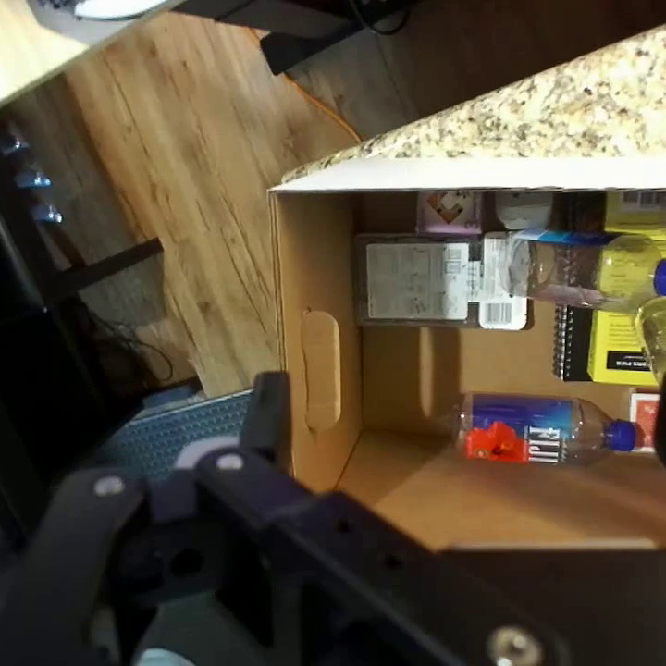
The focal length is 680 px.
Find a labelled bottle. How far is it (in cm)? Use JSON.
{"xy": [518, 428], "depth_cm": 68.2}
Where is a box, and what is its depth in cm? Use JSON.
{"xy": [378, 377], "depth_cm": 75.7}
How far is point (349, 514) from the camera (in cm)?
9.5
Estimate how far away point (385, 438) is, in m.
0.740
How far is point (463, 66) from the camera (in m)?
1.422
